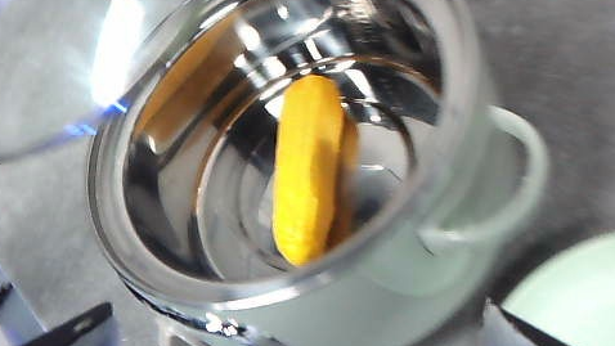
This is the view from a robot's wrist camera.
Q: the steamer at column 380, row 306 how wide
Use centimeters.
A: Around 21.2 centimeters.
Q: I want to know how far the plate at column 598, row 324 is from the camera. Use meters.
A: Around 0.324 meters.
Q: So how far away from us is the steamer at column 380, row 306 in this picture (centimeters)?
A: Around 29.4 centimeters.
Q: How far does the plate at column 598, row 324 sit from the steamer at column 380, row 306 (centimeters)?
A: Around 12.9 centimeters.
